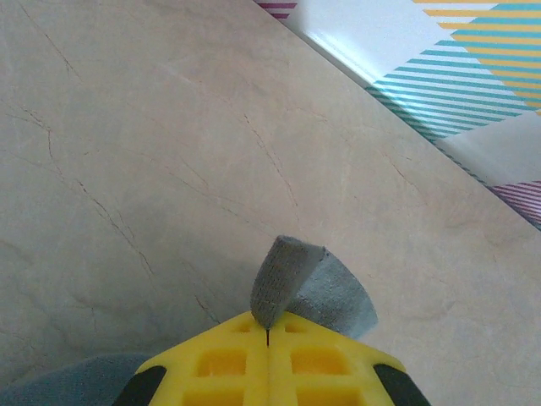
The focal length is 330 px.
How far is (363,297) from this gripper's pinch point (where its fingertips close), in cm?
3.4

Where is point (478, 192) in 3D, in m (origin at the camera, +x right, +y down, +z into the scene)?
(0.203, -0.011, 0.315)

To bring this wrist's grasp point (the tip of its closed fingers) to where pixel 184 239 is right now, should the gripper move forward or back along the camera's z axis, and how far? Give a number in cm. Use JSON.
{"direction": "forward", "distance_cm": 12.6}

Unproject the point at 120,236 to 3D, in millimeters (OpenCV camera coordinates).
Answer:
(-90, 20, 205)

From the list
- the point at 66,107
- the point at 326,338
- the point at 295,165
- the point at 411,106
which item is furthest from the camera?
the point at 411,106

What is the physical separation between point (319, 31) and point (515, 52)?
129 mm

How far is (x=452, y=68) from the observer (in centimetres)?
23.0

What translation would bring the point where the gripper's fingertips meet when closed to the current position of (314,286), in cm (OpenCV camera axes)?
(1.4, -1.0, 0.8)

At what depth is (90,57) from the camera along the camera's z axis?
0.674ft

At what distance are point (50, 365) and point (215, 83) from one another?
20.3cm

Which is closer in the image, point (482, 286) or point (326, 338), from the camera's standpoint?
point (326, 338)

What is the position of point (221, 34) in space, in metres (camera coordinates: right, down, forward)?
(-0.032, -0.121, 0.236)

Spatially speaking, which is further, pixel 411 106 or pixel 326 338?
pixel 411 106

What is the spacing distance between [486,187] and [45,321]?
39.2 centimetres

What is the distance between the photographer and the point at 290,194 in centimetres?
24.7

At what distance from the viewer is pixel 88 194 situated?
0.658 feet

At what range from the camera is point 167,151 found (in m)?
0.218

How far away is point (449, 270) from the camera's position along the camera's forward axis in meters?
0.298

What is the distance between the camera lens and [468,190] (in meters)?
0.311

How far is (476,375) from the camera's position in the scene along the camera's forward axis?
0.302 metres

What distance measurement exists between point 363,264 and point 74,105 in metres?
0.233

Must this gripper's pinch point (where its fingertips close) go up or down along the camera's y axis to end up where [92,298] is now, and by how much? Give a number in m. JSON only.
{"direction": "down", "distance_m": 0.021}

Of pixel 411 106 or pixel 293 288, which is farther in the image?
pixel 411 106

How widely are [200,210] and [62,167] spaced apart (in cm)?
8.6

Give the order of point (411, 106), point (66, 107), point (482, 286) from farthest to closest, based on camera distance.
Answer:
point (482, 286), point (411, 106), point (66, 107)

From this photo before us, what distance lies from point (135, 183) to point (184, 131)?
4.7cm

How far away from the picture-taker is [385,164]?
279 millimetres
